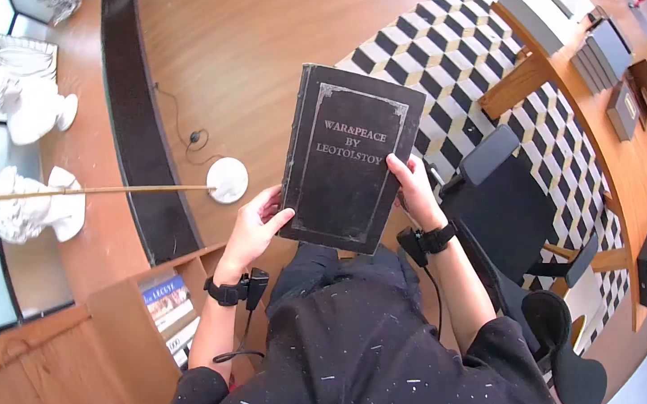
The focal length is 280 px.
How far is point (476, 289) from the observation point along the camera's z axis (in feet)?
1.186

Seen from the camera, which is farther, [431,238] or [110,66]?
[110,66]

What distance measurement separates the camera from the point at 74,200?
96.0cm

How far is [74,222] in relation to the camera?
974 millimetres

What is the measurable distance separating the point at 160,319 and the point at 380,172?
29.13 inches

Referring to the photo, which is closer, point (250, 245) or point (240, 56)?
point (250, 245)

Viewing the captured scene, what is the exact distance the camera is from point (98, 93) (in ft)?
3.413

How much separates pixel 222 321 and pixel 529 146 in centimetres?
173.9

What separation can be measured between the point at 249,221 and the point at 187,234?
3.806 feet

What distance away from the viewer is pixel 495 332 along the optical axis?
27.7 cm

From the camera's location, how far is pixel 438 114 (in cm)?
133.3

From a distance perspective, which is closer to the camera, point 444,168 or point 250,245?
point 250,245

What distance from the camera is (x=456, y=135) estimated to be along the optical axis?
1324 millimetres

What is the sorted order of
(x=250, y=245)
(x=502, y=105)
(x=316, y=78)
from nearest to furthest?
1. (x=316, y=78)
2. (x=250, y=245)
3. (x=502, y=105)

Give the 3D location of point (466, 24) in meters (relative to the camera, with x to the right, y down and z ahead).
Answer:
(0.902, -1.071, 1.247)

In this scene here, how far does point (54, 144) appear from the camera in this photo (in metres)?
1.103

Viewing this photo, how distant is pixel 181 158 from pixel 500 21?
7.153 ft

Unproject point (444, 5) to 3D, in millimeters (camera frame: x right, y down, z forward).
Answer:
(776, -1195, 1247)

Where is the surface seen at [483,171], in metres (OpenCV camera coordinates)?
(0.462, -0.089, 0.694)

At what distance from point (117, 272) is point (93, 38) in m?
1.493

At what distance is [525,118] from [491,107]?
26.7 cm

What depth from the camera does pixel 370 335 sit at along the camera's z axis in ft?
0.962

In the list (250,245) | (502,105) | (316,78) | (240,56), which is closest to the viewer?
(316,78)
